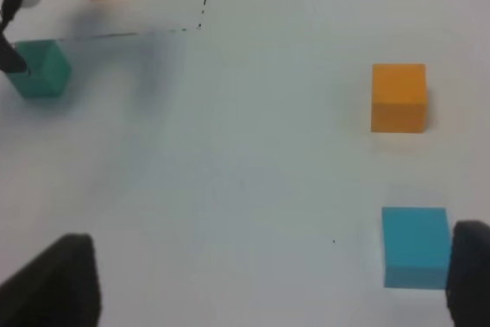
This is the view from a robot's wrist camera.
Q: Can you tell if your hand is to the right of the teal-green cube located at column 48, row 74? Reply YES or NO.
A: YES
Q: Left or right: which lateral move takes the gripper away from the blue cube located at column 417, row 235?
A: left
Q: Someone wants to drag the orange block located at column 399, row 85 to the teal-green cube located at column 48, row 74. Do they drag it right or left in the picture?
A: left
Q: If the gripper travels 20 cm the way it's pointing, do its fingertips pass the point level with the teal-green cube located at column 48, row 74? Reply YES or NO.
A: NO
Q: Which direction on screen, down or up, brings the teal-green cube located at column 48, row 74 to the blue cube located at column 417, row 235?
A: down
